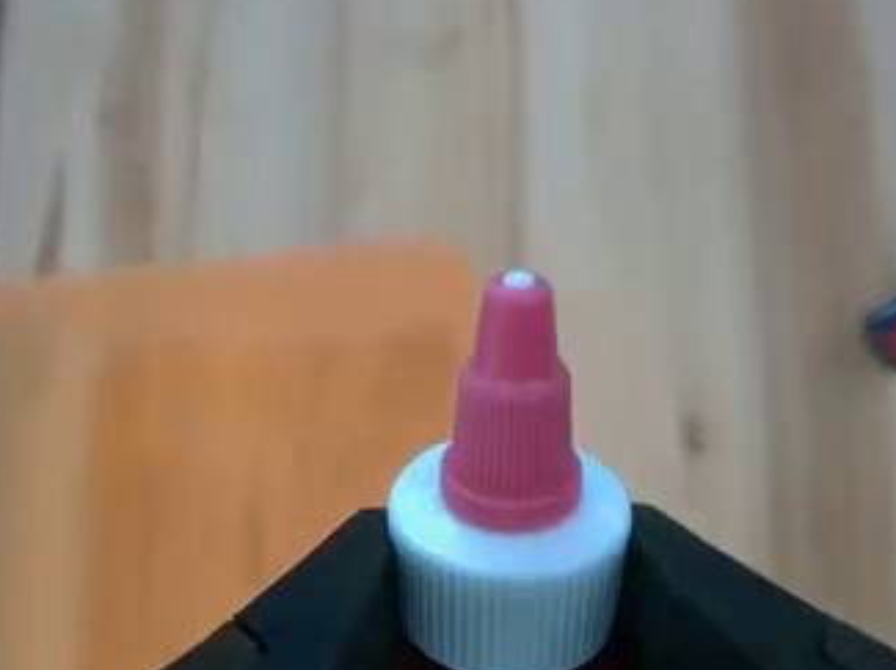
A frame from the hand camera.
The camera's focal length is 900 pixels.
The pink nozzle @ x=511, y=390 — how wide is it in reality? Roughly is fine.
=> approx. 12 millimetres
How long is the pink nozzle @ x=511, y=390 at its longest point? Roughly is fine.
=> approx. 27 millimetres
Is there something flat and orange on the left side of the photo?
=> Yes, a flat orange item lies on the left side.
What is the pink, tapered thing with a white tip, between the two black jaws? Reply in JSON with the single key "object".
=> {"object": "bottle nozzle"}
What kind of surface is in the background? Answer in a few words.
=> A light wooden surface
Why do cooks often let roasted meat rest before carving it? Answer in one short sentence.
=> Resting helps the meat keep more of its juices when it is cut.
